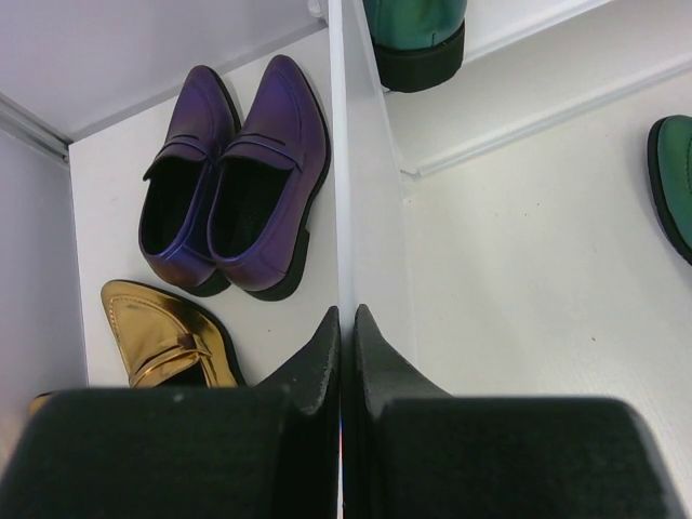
1. Would a rightward sideways sweep of the gripper, in the camera's view, be the direction that could clip the gold loafer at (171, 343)?
no
2. To centre the purple shoe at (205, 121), which direction would be counterproductive to pan, left or right?
right
3. If your eyes travel down the frame, which of the purple shoe or the gold loafer is the final one they meet?
the gold loafer
4. Which edge of the photo, right or left, is the gold loafer farther from?
right
